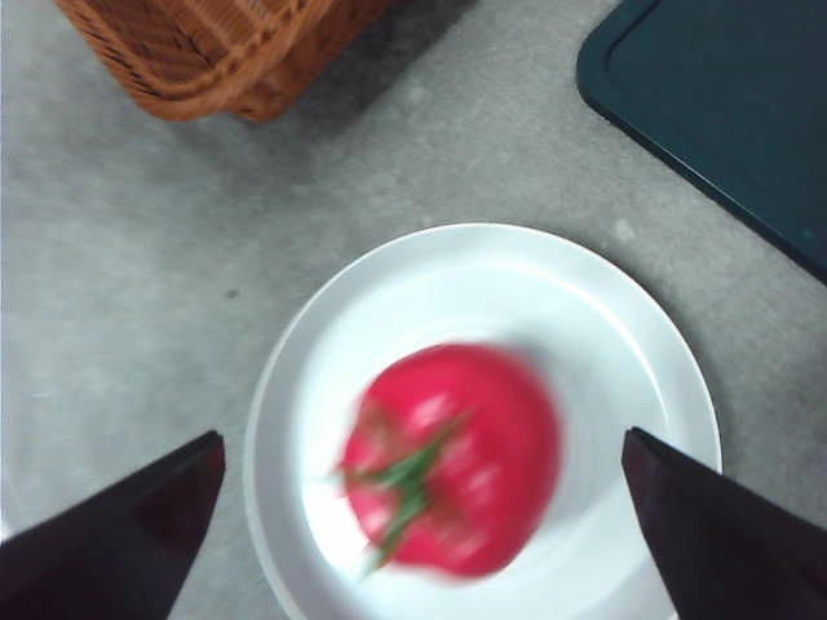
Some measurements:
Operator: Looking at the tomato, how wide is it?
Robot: About 2.9 inches.
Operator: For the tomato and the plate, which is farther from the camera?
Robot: The plate.
